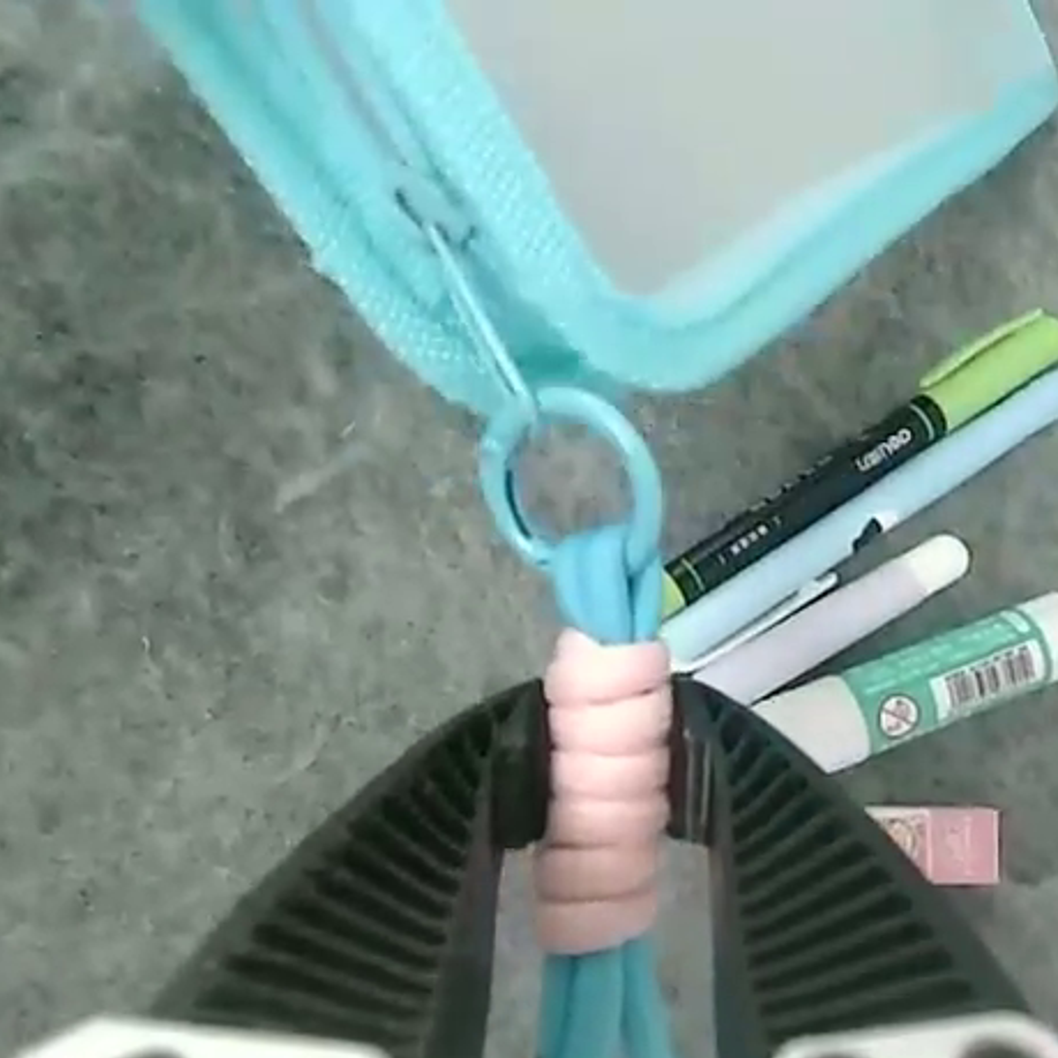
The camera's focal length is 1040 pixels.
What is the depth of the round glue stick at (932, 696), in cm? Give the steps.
Physical size: about 1.9 cm
Edges: (914, 647), (944, 726)
Size in the image = sqrt((944 - 914)^2 + (726 - 647)^2) = 85 px
Distance from the camera = focal length * physical size / size in the image = 1040 * 1.9 / 85 = 23.2 cm
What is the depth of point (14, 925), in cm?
20.1
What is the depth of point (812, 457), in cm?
24.5
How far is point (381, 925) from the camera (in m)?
0.09
